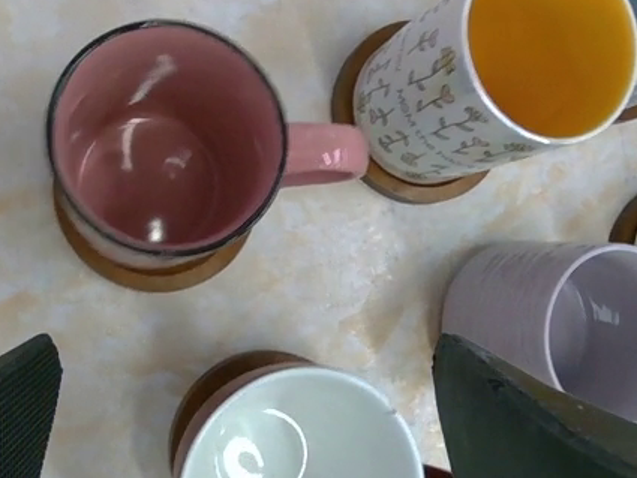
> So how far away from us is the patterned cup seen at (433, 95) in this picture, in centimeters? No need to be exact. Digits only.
30
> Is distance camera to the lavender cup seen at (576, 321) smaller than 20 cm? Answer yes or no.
No.
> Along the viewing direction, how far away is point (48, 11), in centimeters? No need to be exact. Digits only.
34
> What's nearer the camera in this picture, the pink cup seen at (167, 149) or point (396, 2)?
pink cup seen at (167, 149)
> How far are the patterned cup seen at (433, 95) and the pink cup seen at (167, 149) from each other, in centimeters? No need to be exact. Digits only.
14
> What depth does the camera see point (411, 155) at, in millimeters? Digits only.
345
